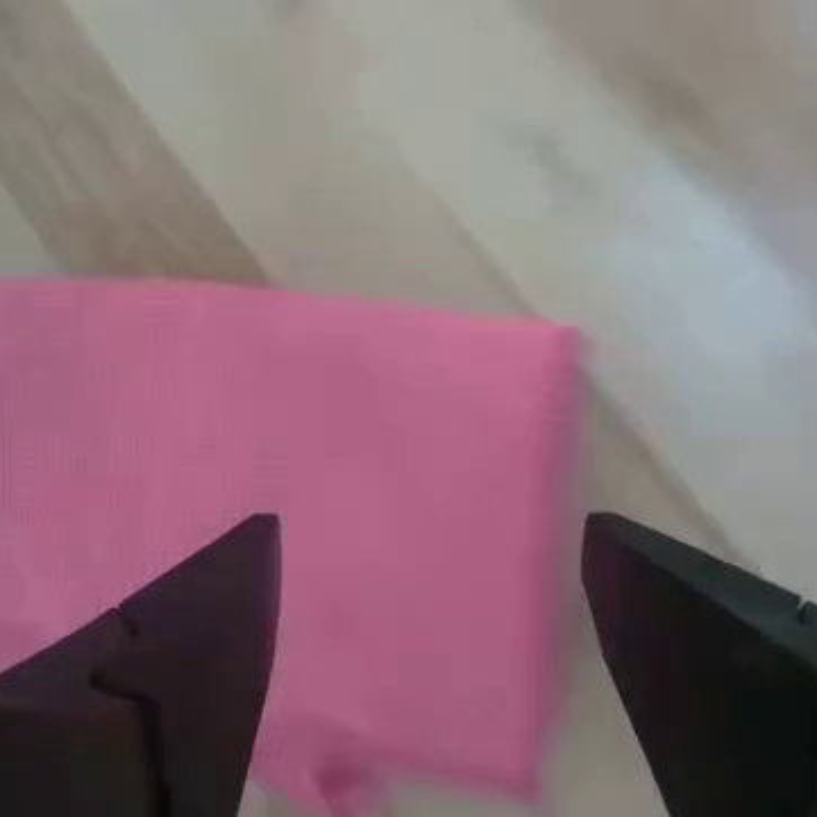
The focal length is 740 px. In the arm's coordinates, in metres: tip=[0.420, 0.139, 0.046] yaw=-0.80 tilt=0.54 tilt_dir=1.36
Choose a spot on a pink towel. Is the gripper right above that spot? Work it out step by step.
Pink towel: pixel (146, 409)
Going straight down, the gripper lands at: (481, 518)
Offset right in the image ≈ -0.076 m
Offset up in the image ≈ 0.024 m
Image right, in the arm's axes = (cos(yaw), sin(yaw)) = (cos(-0.80), sin(-0.80)) = (0.697, -0.717)
Image up, in the arm's axes = (-sin(yaw), cos(yaw)) = (0.717, 0.697)
Move = offset right · image right + offset up · image up = -0.076 · (0.697, -0.717) + 0.024 · (0.717, 0.697) = (-0.036, 0.071) m
Target = tip + move = (0.420, 0.139) + (-0.036, 0.071) = (0.384, 0.210) m
Distance to move = √((-0.036)² + 0.071²) = 0.080 m
Lined up (within 0.02 m)? 0.080 ≥ 0.02, so no
